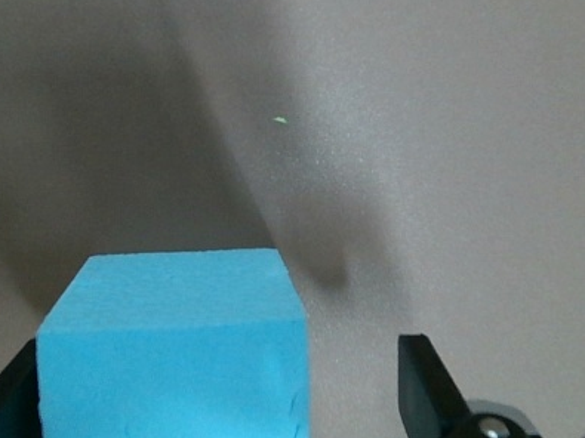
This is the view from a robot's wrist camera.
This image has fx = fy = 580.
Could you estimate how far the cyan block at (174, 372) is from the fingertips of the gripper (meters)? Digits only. 0.049
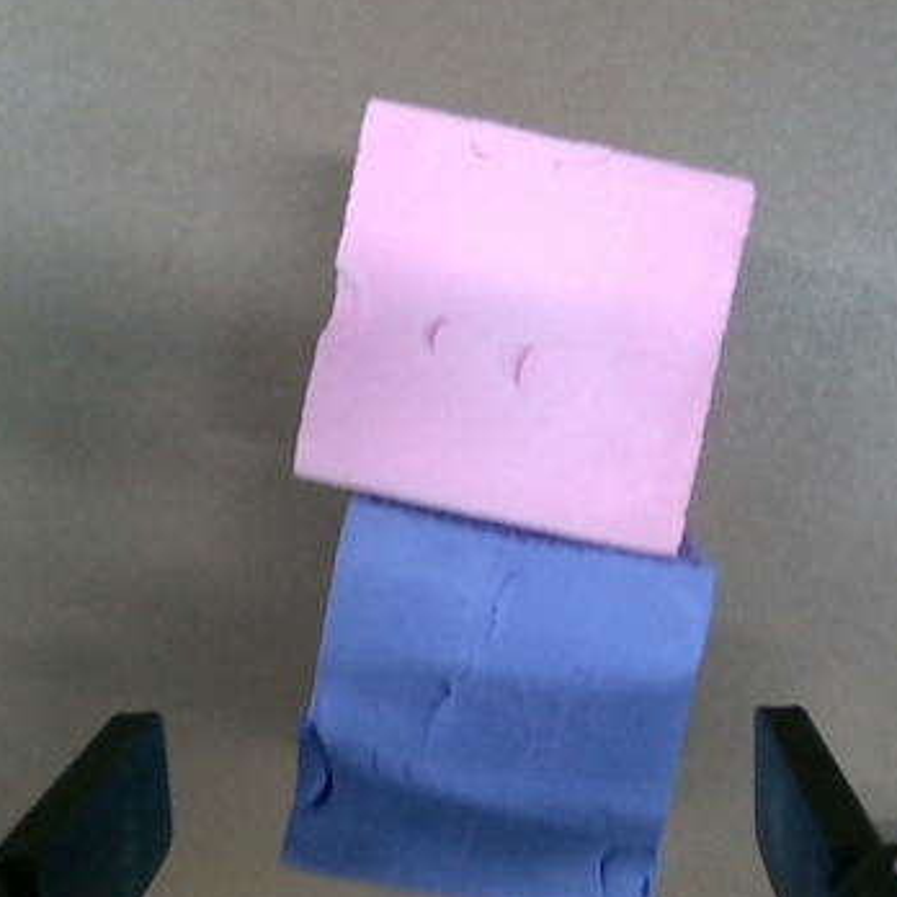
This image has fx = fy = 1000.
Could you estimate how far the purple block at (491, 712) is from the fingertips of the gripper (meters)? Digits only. 0.009
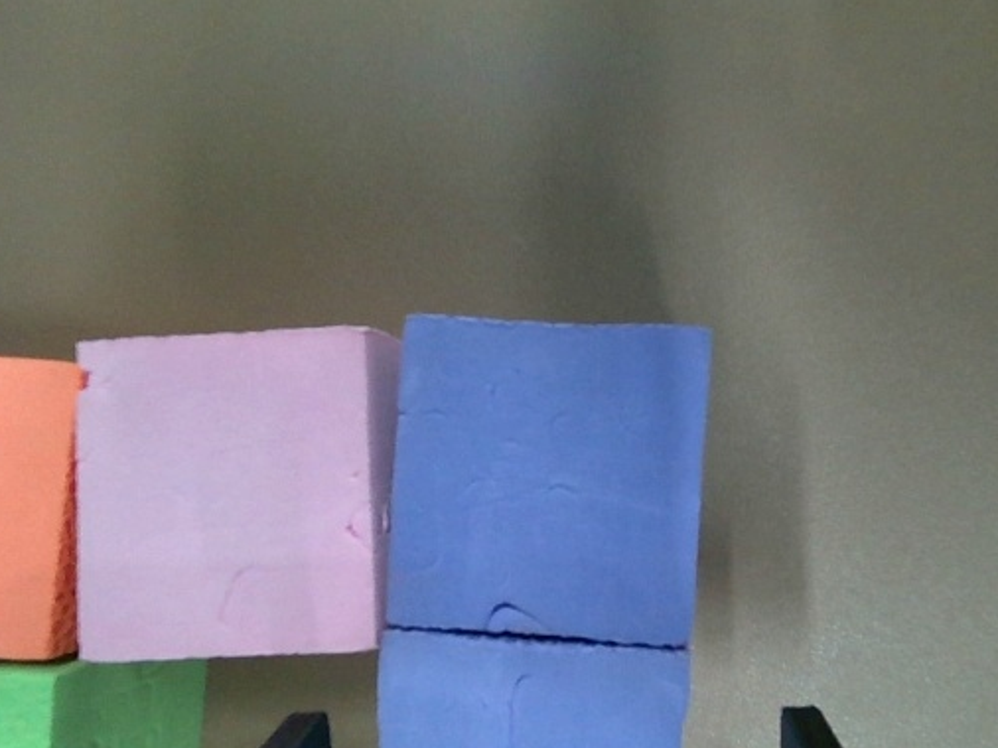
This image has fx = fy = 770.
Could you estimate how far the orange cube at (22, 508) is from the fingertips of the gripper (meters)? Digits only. 0.116
